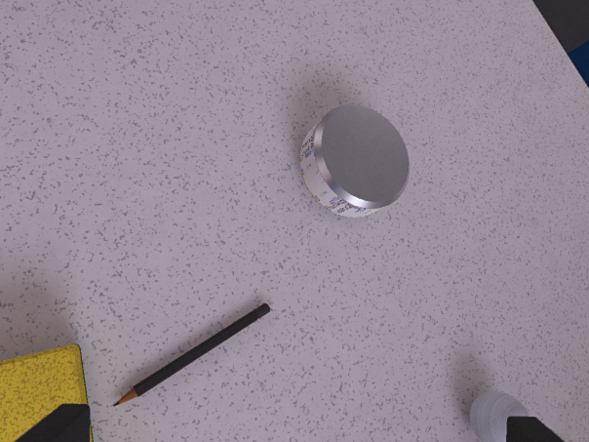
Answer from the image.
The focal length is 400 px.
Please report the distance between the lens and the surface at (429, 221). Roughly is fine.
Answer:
14 inches
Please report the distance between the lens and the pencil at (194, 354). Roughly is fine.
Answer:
10 inches
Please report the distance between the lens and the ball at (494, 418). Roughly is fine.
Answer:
12 inches
